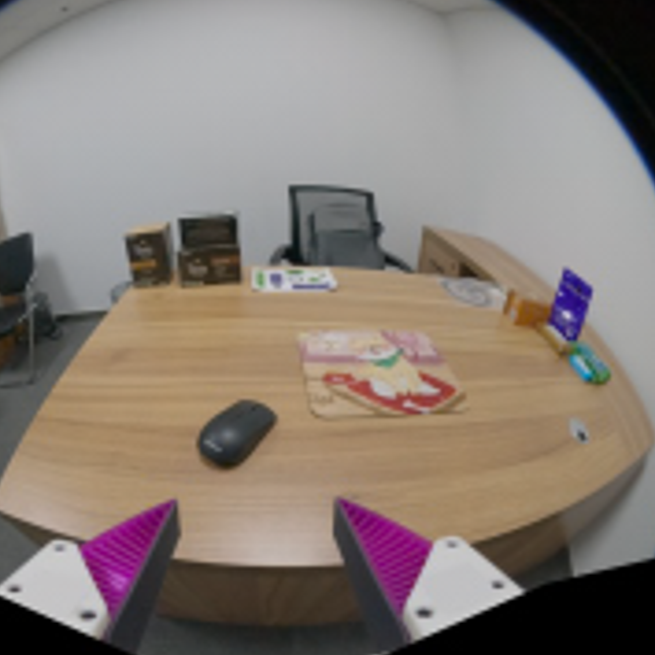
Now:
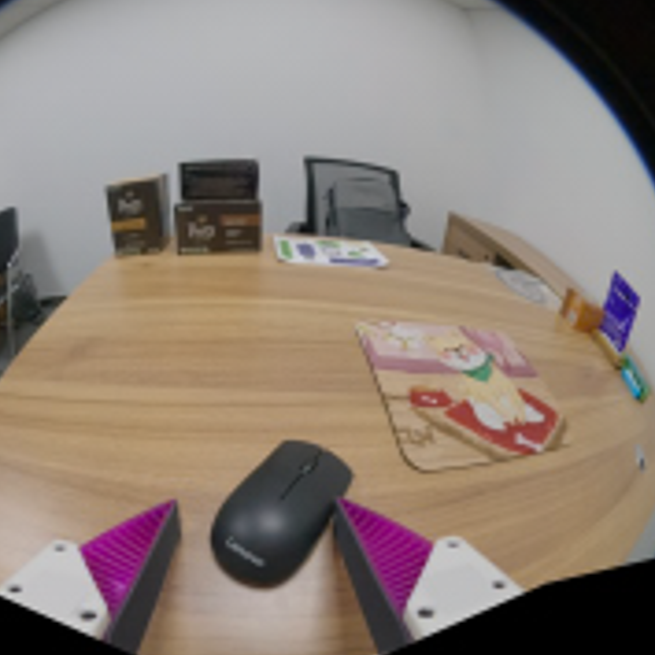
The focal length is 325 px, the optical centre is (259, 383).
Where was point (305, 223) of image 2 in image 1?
[290, 246]
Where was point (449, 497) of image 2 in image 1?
[339, 433]
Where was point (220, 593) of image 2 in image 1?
[200, 473]
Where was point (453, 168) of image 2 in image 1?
[430, 182]
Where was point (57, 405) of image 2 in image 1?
[107, 388]
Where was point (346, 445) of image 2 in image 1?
[276, 404]
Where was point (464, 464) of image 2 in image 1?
[353, 416]
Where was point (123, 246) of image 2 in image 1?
[140, 279]
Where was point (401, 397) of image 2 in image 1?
[317, 378]
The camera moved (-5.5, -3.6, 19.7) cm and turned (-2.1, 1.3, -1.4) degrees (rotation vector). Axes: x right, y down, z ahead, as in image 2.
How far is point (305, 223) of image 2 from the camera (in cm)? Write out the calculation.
Match in image 1: (290, 246)
Lens distortion: too large to triangulate
Depth ≈ 119.0 cm
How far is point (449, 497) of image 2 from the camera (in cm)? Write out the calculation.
Match in image 1: (339, 433)
Lens distortion: too large to triangulate
Depth ≈ 20.4 cm
